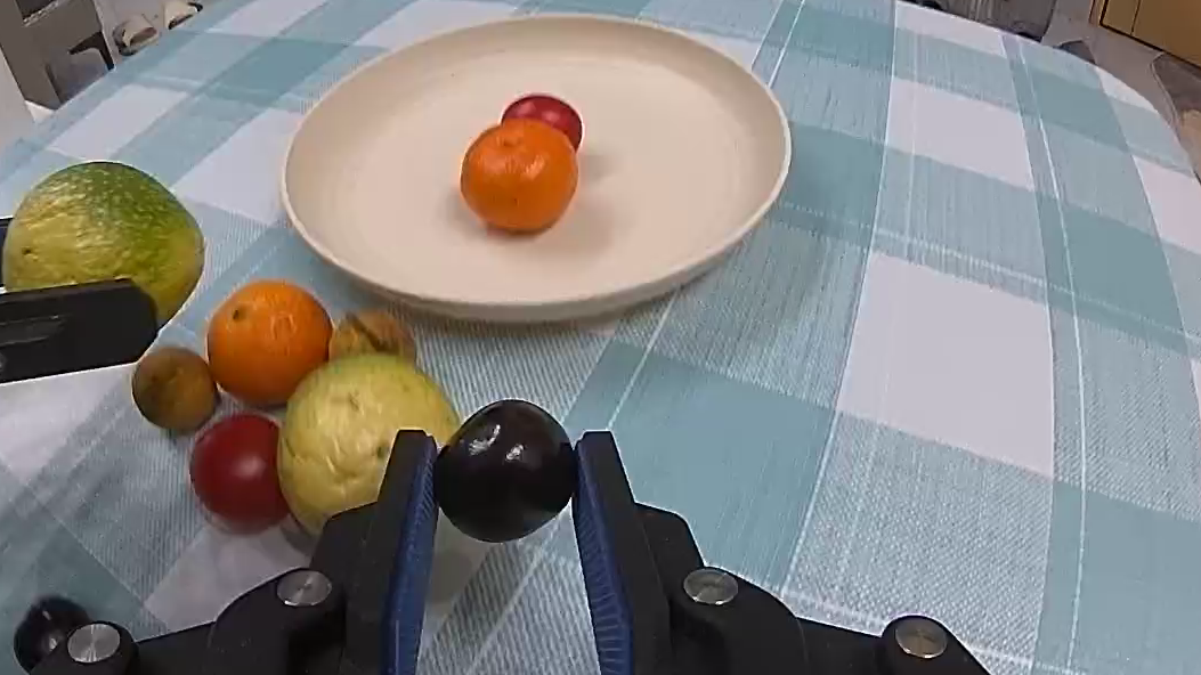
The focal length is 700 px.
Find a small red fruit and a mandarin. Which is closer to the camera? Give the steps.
Small red fruit: at (544, 112), depth: about 28.1 cm
Mandarin: at (518, 175), depth: about 24.7 cm
Depths: 24.7 < 28.1
Closer: mandarin
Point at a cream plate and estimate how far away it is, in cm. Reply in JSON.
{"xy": [698, 81], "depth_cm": 31.7}
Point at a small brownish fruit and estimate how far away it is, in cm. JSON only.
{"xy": [176, 389], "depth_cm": 20.6}
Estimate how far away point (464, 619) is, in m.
0.170
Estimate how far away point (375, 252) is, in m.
0.267
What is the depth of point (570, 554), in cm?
18.0
